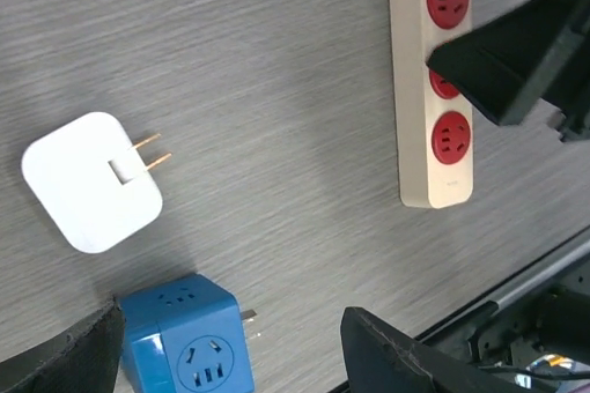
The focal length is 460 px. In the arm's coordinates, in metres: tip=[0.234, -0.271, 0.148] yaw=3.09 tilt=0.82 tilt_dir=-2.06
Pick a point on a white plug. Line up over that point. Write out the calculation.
White plug: at (85, 171)
Where the gripper would land: (142, 256)
Gap right in the picture ≈ -0.033 m
Gap up in the picture ≈ 0.048 m
Picture right, in the arm's axes = (cos(yaw), sin(yaw)) = (cos(3.09), sin(3.09)) = (-0.999, 0.052)
Picture up, in the arm's axes = (-sin(yaw), cos(yaw)) = (-0.052, -0.999)
Move = gap right · picture right + gap up · picture up = -0.033 · (-0.999, 0.052) + 0.048 · (-0.052, -0.999) = (0.030, -0.050) m
Goal = tip + move = (0.234, -0.271) + (0.030, -0.050) = (0.264, -0.321) m
Distance to move = √(0.030² + (-0.050)²) = 0.058 m
Lined up already (within 0.02 m)? 0.058 ≥ 0.02, so no
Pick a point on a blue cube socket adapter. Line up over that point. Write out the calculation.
Blue cube socket adapter: at (184, 350)
Where the gripper would land: (142, 256)
Gap right in the picture ≈ 0.007 m
Gap up in the picture ≈ -0.040 m
Picture right, in the arm's axes = (cos(yaw), sin(yaw)) = (cos(3.09), sin(3.09)) = (-0.999, 0.052)
Picture up, in the arm's axes = (-sin(yaw), cos(yaw)) = (-0.052, -0.999)
Move = gap right · picture right + gap up · picture up = 0.007 · (-0.999, 0.052) + (-0.040) · (-0.052, -0.999) = (-0.005, 0.040) m
Goal = tip + move = (0.234, -0.271) + (-0.005, 0.040) = (0.229, -0.231) m
Distance to move = √((-0.005)² + 0.040²) = 0.040 m
Lined up already (within 0.02 m)? 0.040 ≥ 0.02, so no
